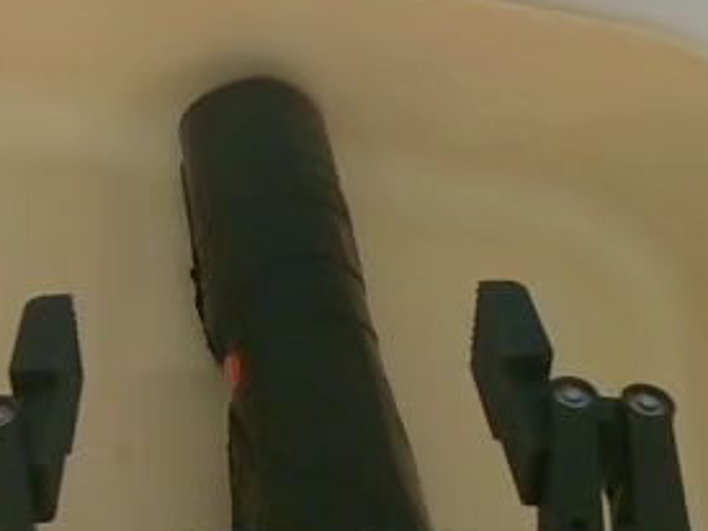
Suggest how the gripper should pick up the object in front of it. Close the fingers around its sides.
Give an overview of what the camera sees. A long, black, roughly cylindrical object rests on a smooth beige surface. The dark fingers of a gripper are visible on either side of it, spread open.
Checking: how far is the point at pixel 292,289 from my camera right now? Looks like 25.5 centimeters.
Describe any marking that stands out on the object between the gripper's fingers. It has a small red patch on its left side.
